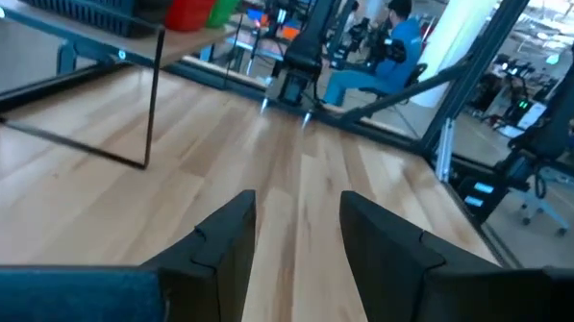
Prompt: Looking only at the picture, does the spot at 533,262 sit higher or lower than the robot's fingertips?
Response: lower

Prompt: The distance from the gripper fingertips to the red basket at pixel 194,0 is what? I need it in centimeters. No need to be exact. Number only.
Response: 44

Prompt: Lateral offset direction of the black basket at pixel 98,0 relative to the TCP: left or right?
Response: left

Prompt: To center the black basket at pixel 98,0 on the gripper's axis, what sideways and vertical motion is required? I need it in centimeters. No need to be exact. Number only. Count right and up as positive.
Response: [-19, 9]

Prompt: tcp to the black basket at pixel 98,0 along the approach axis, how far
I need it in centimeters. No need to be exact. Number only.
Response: 26

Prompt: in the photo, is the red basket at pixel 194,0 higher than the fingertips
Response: yes

